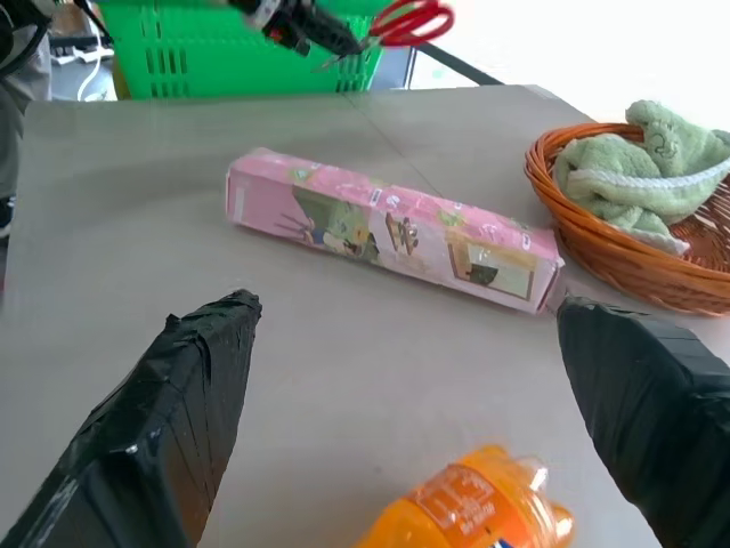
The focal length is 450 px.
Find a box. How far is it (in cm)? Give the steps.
Location: (470, 250)
Edge pixels: (228, 177), (556, 276)
Apparent span = √((556 - 228)² + (276 - 177)²) = 343 px
Real span ≈ 26.4 cm
Distance from the camera = focal length × real span / apparent span = 450 × 26.4 / 343 = 34.6 cm
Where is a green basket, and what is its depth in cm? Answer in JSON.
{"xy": [180, 48], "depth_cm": 53.2}
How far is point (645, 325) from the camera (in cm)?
7.7
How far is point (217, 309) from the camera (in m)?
0.088
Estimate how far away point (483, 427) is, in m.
0.279
